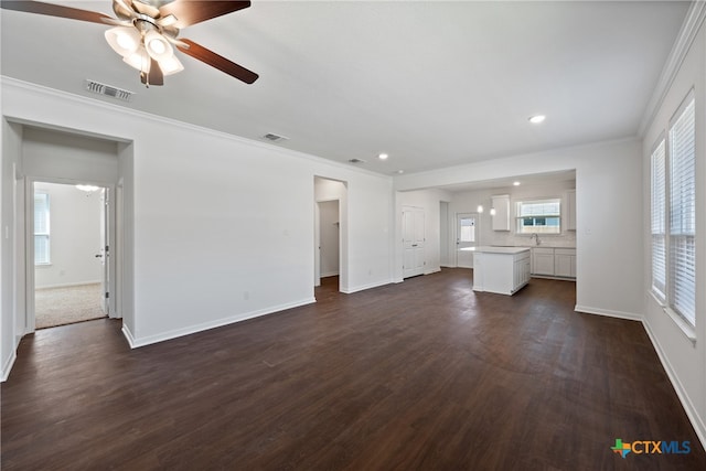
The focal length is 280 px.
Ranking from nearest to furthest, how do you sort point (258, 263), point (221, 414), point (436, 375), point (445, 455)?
point (445, 455), point (221, 414), point (436, 375), point (258, 263)

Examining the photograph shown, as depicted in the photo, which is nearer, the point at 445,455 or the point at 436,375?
the point at 445,455

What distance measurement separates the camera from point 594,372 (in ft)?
8.70

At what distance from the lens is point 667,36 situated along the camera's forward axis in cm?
200

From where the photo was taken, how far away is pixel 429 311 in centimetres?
467

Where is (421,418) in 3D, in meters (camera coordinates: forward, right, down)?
(2.05, 0.50, 1.34)

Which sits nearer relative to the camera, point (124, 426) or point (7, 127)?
point (124, 426)

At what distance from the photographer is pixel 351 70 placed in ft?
7.91

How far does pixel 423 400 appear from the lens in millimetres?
2260

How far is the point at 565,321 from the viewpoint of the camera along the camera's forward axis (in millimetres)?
4105

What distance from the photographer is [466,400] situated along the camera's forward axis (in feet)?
7.39

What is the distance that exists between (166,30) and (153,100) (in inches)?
67.8

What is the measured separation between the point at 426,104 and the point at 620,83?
176 centimetres

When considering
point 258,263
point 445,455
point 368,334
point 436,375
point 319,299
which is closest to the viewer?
point 445,455

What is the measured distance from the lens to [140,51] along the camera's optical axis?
5.82 ft

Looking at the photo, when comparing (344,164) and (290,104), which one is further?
(344,164)

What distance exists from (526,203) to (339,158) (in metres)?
6.37

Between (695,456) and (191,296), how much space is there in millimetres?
4703

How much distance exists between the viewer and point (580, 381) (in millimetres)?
2510

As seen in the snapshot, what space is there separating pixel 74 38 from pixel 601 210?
21.1ft

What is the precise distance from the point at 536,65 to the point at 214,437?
3741 mm

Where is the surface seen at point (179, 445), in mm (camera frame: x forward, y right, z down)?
(1821, -1127, 1360)

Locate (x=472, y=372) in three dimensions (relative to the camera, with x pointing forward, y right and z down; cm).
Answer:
(269, 115, 131)
